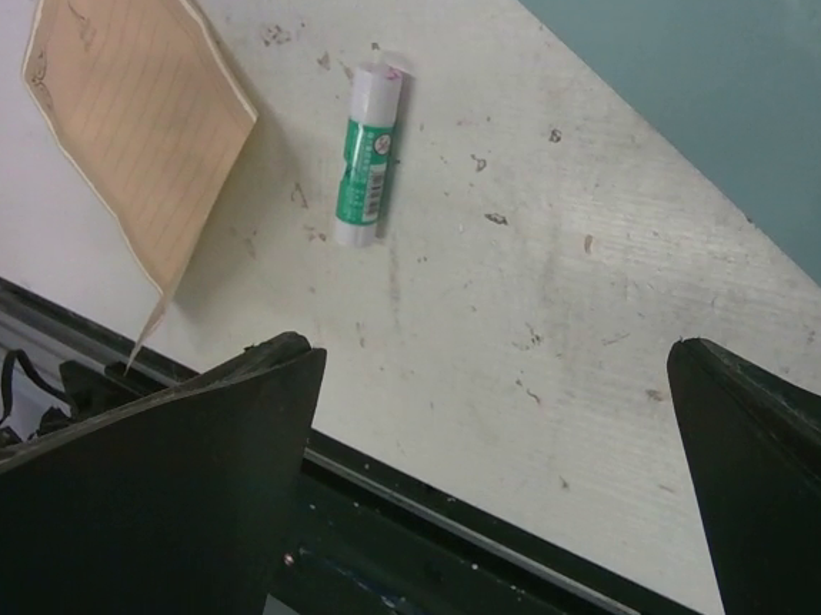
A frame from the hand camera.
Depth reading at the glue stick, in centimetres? About 25.3 cm.
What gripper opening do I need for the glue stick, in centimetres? Just about 2.0 cm.
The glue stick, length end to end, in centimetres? 8.3 cm or so.
